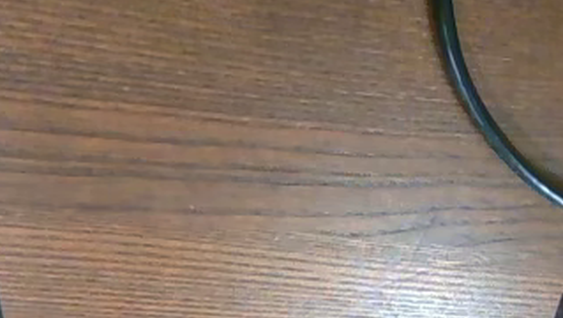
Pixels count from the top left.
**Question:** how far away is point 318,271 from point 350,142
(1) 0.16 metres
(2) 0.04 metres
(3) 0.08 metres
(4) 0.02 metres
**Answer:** (2) 0.04 metres

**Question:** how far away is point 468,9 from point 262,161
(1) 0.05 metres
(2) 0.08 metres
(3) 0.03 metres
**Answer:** (2) 0.08 metres

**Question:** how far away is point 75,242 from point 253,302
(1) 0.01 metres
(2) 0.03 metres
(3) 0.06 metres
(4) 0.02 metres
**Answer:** (3) 0.06 metres

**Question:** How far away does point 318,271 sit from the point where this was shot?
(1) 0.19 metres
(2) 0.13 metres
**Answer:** (1) 0.19 metres

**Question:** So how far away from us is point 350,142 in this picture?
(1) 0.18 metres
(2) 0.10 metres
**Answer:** (1) 0.18 metres

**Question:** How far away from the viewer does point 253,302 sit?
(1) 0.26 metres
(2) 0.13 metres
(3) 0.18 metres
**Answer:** (3) 0.18 metres

